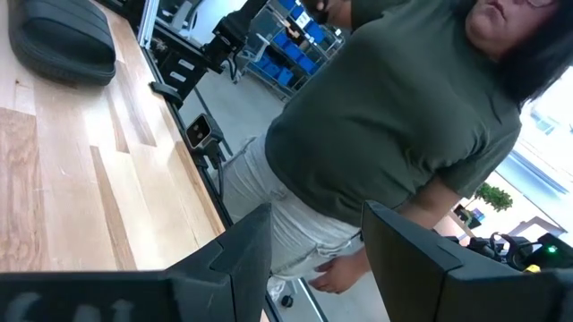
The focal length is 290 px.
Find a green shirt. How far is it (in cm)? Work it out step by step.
Location: (403, 116)
Opposite edges: (338, 218), (463, 25)
Span in the image = √((463 - 338)² + (218 - 25)²) = 230 px
Real span ≈ 39.3 cm
Distance from the camera = focal length × real span / span in the image = 290 × 39.3 / 230 = 49.6 cm
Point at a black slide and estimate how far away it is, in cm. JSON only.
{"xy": [60, 34], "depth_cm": 32.1}
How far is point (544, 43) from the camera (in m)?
0.47
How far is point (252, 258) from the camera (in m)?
0.07
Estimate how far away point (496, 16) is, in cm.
47.0
